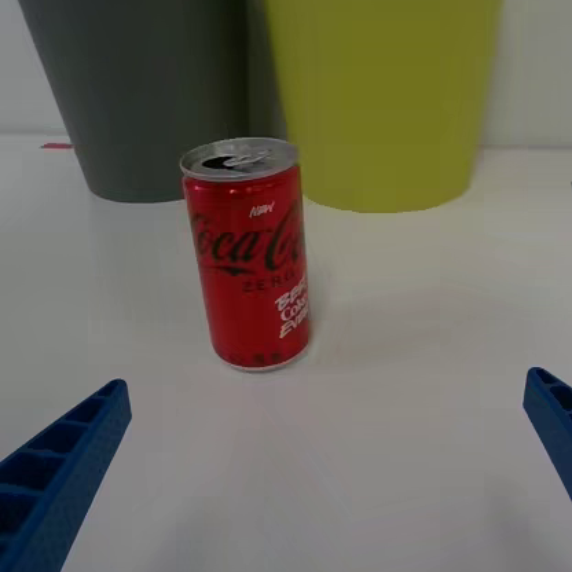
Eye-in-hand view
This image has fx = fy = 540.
Q: Estimate depth: the light green bin located at [387, 25].
A: 34.9 cm B: 64.7 cm
A: A
Q: Find the true width of the can.
A: 2.8 cm B: 1.6 cm C: 4.9 cm
A: C
Q: Longest side of the can — how long?
A: 11.0 cm B: 21.1 cm
A: A
Q: What's the camera depth reading for the gray bin located at [136, 40]?
A: 151.2 cm B: 39.6 cm C: 77.3 cm
A: B
Q: What's the range from the camera to the can?
A: 40.1 cm B: 22.9 cm
A: B
